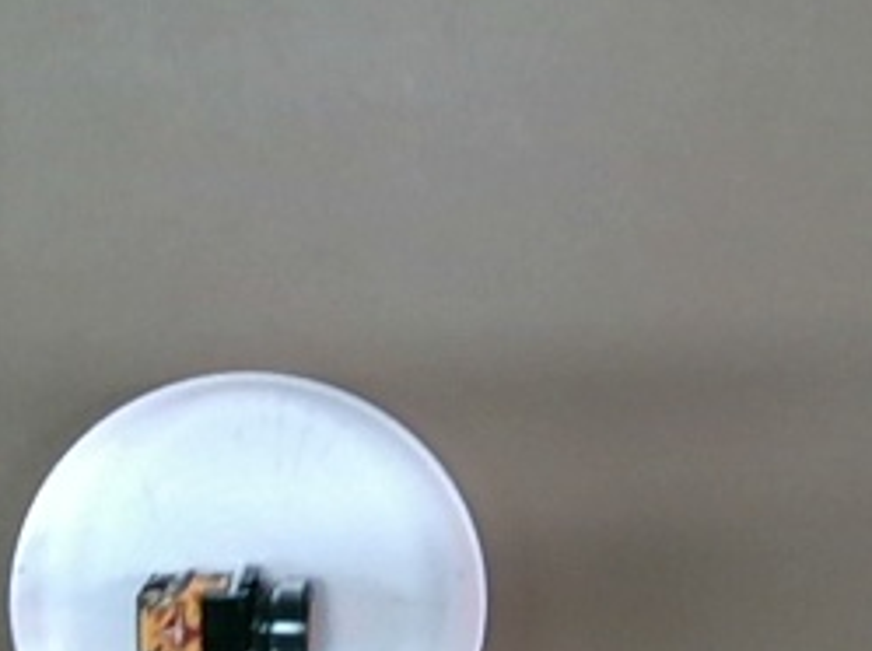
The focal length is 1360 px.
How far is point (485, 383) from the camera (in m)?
0.544
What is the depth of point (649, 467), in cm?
55.2
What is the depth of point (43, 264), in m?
0.528
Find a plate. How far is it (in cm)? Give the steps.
Position in the image: (281, 474)
Edge pixels: (12, 600), (485, 600)
Apparent size = 485 - 12 = 473 px
Actual size: about 18.5 cm
Depth = focal length * actual size / apparent size = 1360 * 18.5 / 473 = 53.2 cm
